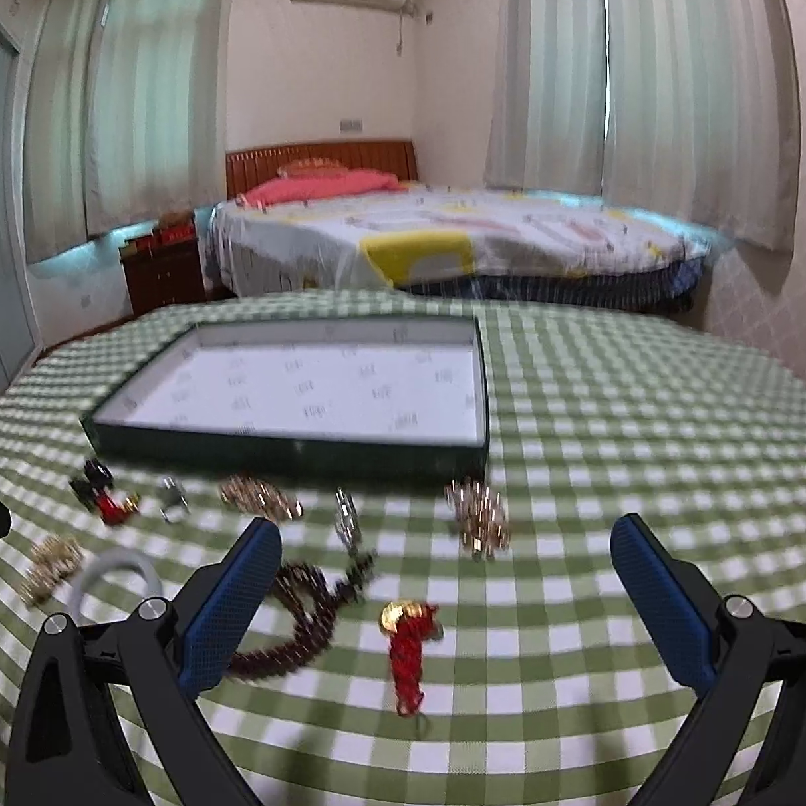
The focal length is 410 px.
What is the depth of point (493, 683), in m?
0.143
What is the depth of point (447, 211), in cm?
101.8
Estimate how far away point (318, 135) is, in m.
2.202
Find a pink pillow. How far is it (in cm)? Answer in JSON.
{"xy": [276, 191], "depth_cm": 184.1}
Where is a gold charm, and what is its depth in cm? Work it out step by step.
Pixel: (480, 512)
Edge pixels: (459, 524), (504, 509)
Span in the image = √((504 − 459)² + (524 − 509)²) = 47 px
Real span ≈ 2.6 cm
Depth = focal length × real span ÷ span in the image = 410 × 2.6 ÷ 47 = 22.7 cm
